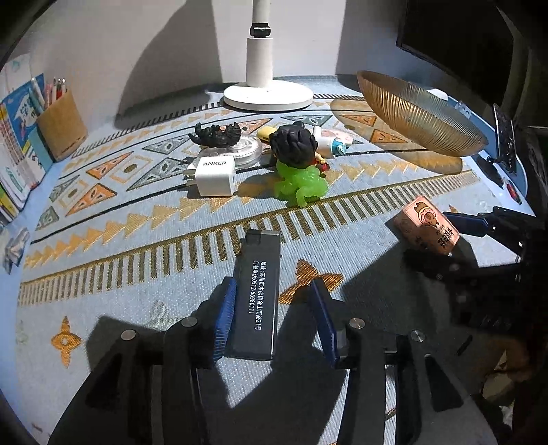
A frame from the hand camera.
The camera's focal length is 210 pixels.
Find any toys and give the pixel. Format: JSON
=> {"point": [298, 164]}
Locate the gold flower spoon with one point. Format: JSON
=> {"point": null}
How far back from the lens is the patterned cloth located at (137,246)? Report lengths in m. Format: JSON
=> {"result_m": 0.14}
